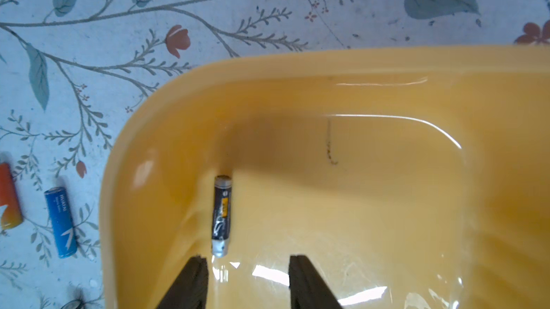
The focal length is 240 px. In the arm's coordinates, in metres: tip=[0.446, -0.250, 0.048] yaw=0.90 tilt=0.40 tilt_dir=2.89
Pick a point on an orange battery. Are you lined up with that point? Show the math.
Orange battery: at (0, 177)
Spot straight below the gripper: (266, 226)
Error right in the picture ≈ -0.186 m
Error up in the picture ≈ 0.017 m
Picture right, in the arm's axes = (cos(yaw), sin(yaw)) = (cos(0.90), sin(0.90)) = (0.622, 0.783)
Picture up, in the arm's axes = (-sin(yaw), cos(yaw)) = (-0.783, 0.622)
Move = error right × picture right + error up × picture up = -0.186 × (0.622, 0.783) + 0.017 × (-0.783, 0.622) = (-0.129, -0.135) m
New position = tip + move = (0.446, -0.250) + (-0.129, -0.135) = (0.317, -0.385) m
Length of the move = √((-0.129)² + (-0.135)²) = 0.187 m
Lined up (within 0.02 m)? 0.187 ≥ 0.02, so no
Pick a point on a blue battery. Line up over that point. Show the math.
Blue battery: at (56, 194)
Spot straight below the gripper: (266, 226)
Error right in the picture ≈ -0.138 m
Error up in the picture ≈ 0.009 m
Picture right, in the arm's axes = (cos(yaw), sin(yaw)) = (cos(0.90), sin(0.90)) = (0.622, 0.783)
Picture up, in the arm's axes = (-sin(yaw), cos(yaw)) = (-0.783, 0.622)
Move = error right × picture right + error up × picture up = -0.138 × (0.622, 0.783) + 0.009 × (-0.783, 0.622) = (-0.093, -0.102) m
New position = tip + move = (0.446, -0.250) + (-0.093, -0.102) = (0.353, -0.352) m
Length of the move = √((-0.093)² + (-0.102)²) = 0.138 m
Lined up before moving (within 0.02 m)? 0.138 ≥ 0.02, so no
